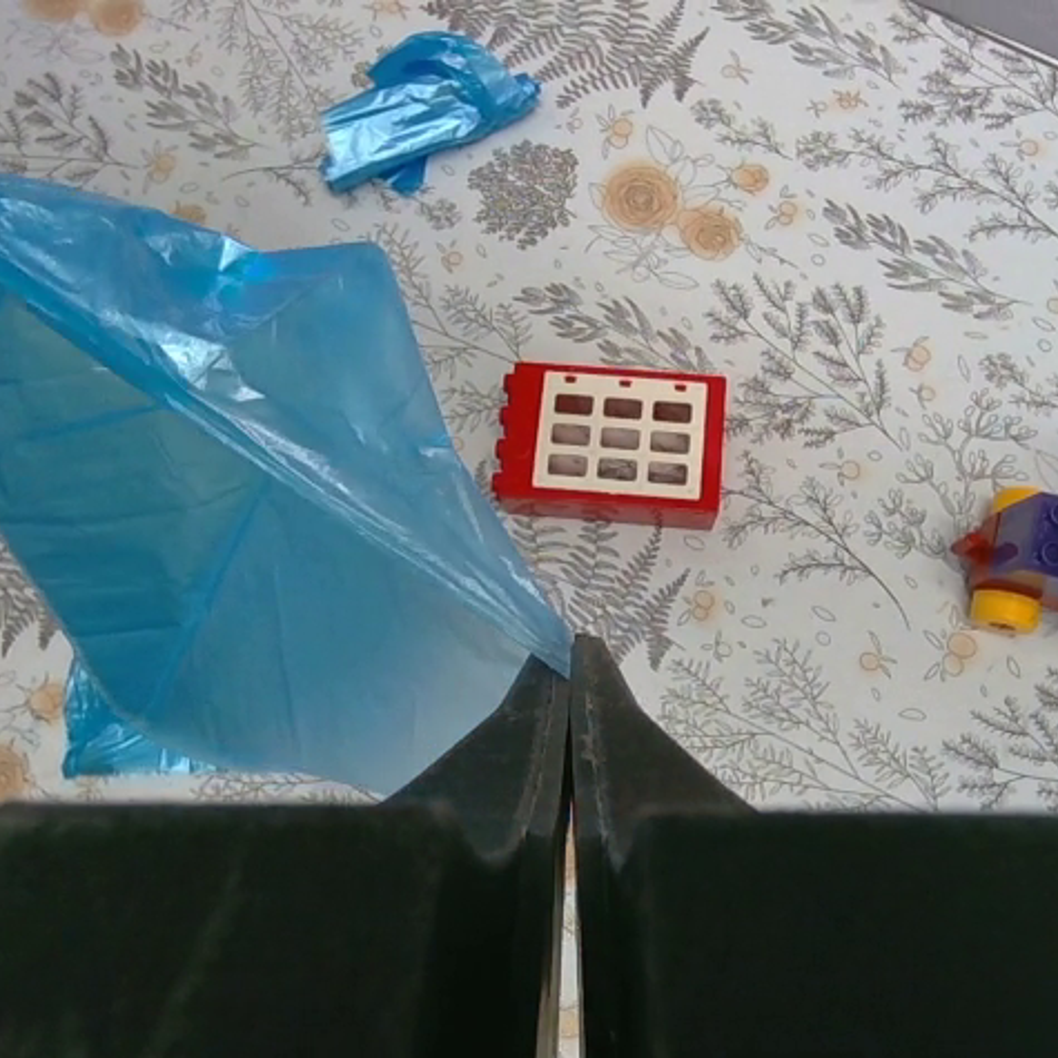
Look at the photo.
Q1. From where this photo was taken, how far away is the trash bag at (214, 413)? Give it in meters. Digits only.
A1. 0.119

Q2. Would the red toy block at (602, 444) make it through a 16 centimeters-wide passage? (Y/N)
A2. Y

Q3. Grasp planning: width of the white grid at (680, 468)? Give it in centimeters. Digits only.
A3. 7.1

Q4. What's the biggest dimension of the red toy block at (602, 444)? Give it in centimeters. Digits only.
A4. 9.7

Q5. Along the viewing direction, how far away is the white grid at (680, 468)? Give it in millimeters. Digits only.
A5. 382

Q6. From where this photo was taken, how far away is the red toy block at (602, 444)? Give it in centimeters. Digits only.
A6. 38.5

